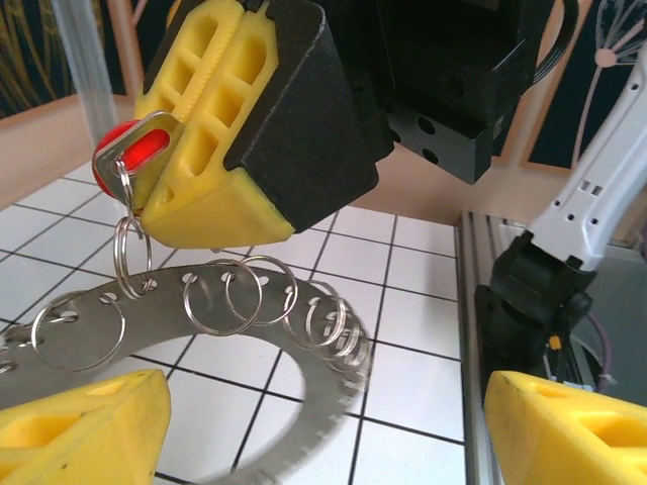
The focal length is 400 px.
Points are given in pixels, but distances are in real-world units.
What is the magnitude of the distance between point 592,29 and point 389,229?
37.7cm

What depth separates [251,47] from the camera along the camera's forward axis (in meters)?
0.095

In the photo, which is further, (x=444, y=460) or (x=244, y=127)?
(x=444, y=460)

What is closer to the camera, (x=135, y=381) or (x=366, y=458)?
(x=135, y=381)

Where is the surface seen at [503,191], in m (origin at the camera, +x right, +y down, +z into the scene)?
(0.320, -0.093, 0.697)

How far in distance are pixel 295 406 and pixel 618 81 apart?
0.592m

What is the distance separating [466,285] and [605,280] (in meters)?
0.225

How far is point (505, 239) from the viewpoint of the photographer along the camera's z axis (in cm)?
66.5

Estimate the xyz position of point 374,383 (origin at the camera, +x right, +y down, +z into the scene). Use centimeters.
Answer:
(5.6, 14.7, 42.2)

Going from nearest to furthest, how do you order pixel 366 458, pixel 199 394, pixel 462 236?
pixel 366 458, pixel 199 394, pixel 462 236

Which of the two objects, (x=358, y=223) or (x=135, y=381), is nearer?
(x=135, y=381)

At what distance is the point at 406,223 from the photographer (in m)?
0.679

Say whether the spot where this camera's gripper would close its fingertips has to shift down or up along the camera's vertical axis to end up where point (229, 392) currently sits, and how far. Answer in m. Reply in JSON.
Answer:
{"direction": "down", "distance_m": 0.114}

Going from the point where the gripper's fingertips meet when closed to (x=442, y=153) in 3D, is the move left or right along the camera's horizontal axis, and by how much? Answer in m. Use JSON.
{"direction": "right", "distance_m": 0.036}

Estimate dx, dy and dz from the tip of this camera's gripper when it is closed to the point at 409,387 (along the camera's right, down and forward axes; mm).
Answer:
(92, 116, 326)

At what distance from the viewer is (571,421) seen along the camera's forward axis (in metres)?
0.068

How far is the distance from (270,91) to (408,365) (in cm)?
40.8

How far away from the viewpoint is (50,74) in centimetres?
69.4

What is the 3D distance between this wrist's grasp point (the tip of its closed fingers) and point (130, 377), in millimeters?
44

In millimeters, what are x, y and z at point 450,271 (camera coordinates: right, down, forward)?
(189, 39, 585)

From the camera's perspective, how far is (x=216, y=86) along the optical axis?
0.316ft

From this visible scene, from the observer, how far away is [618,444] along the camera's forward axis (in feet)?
0.234

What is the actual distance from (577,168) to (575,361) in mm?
234

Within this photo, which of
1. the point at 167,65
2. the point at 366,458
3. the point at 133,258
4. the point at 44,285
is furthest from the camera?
the point at 133,258

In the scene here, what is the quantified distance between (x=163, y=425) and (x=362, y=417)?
332mm

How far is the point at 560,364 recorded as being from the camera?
17.38 inches

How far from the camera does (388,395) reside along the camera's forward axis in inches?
16.15
